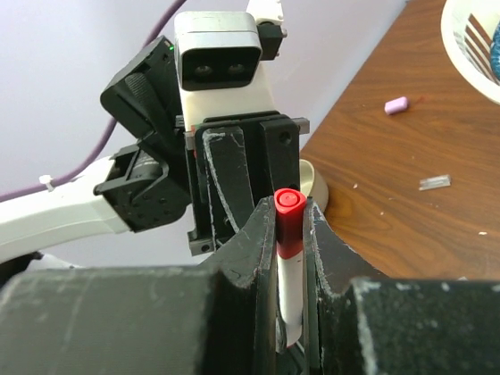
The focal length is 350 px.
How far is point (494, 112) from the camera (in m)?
0.494
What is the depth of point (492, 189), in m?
0.431
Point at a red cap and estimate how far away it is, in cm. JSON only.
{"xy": [288, 200], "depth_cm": 13.4}
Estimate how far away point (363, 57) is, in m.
0.844
